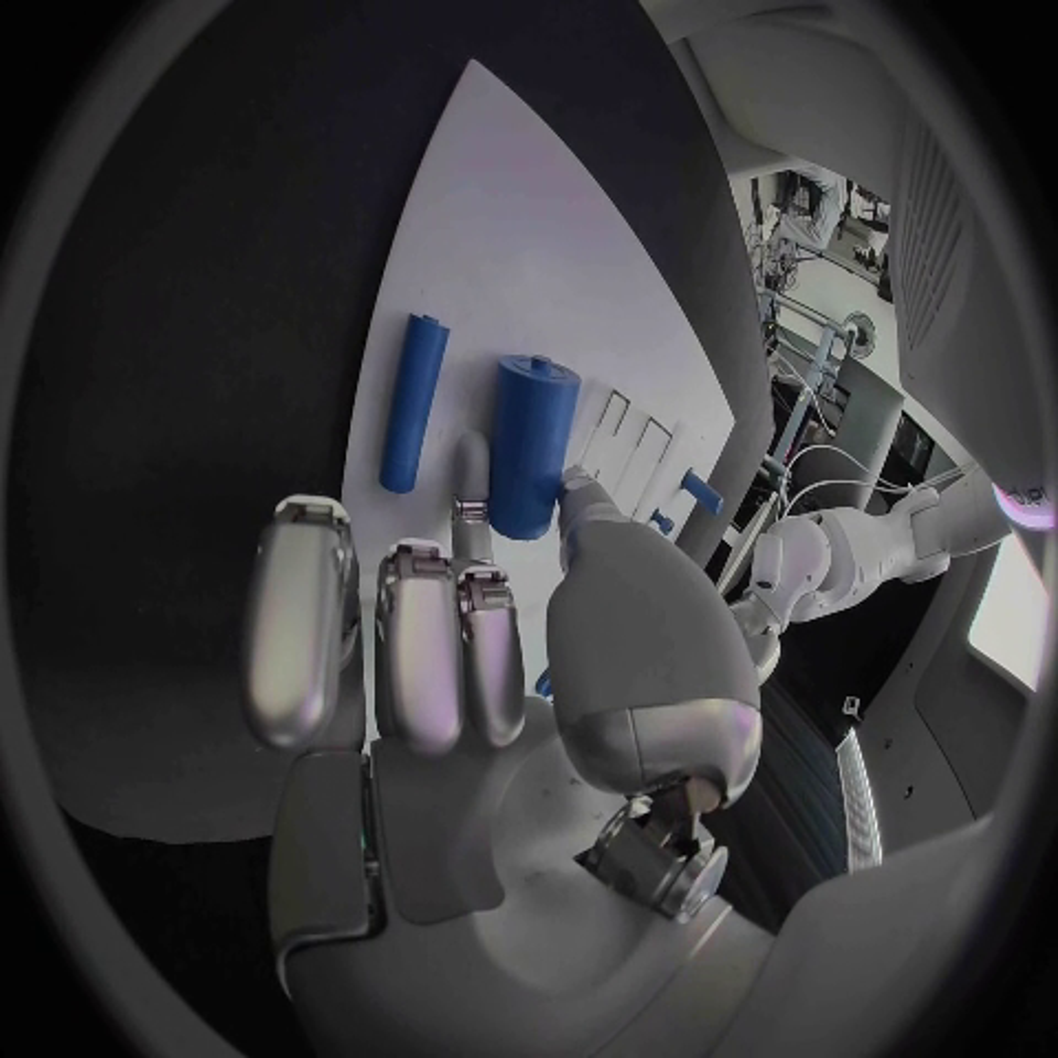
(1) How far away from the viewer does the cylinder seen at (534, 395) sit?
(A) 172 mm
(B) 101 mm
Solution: (B) 101 mm
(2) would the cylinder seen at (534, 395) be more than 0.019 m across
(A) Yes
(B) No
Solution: (A) Yes
